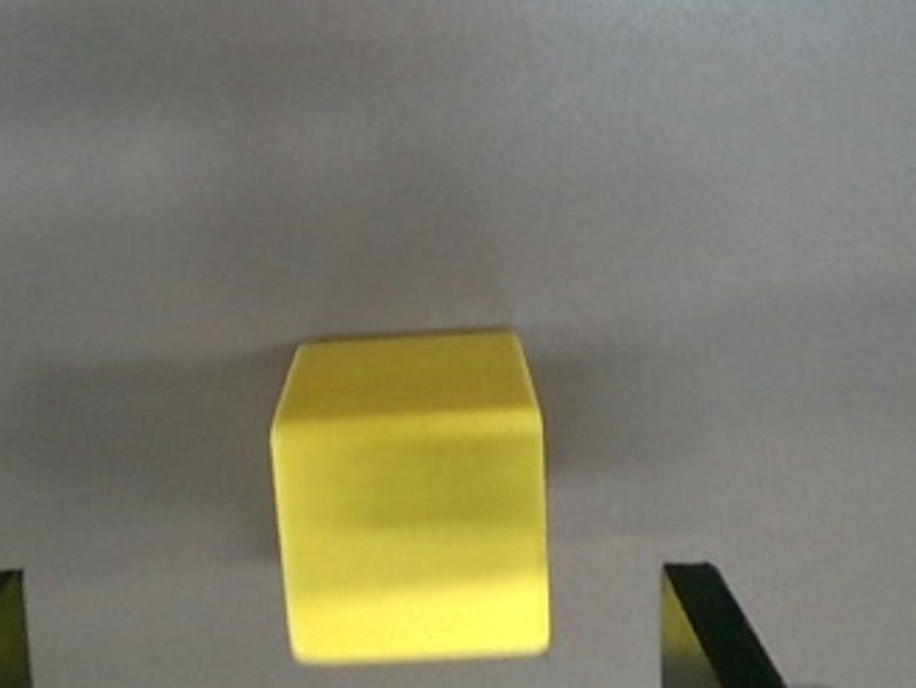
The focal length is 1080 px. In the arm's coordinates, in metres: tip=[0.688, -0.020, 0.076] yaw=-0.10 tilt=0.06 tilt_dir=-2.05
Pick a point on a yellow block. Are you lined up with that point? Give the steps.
Yellow block: pixel (410, 497)
Going straight down, the gripper lands at: (359, 487)
Offset right in the image ≈ 0.009 m
Offset up in the image ≈ -0.002 m
Image right, in the arm's axes = (cos(yaw), sin(yaw)) = (cos(-0.10), sin(-0.10)) = (0.995, -0.100)
Image up, in the arm's axes = (-sin(yaw), cos(yaw)) = (0.100, 0.995)
Move = offset right × image right + offset up × image up = 0.009 × (0.995, -0.100) + (-0.002) × (0.100, 0.995) = (0.009, -0.003) m
Goal = tip + move = (0.688, -0.020) + (0.009, -0.003) = (0.697, -0.023) m
Distance to move = √(0.009² + (-0.003)²) = 0.009 m
Lined up (within 0.02 m)? 0.009 < 0.02, so yes
